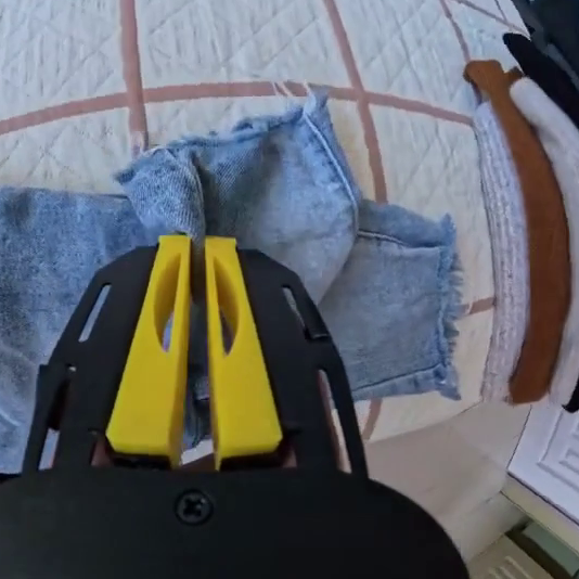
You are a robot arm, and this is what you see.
* **the spot at x=243, y=104 distance from the spot at x=16, y=305 (inches):** 8.3
* **the spot at x=118, y=211 observed depth (inches):** 6.2
* **distance camera to the spot at x=243, y=104 (inches):** 7.8
* **the spot at x=261, y=448 distance from viewpoint (inches):** 2.5
* **the spot at x=432, y=209 depth (from camera) (inches):** 10.4
* **foreground pick, the spot at x=312, y=52 vs the spot at x=16, y=305:** spot at x=16, y=305
* **the spot at x=377, y=269 distance from lens (inches):** 9.4
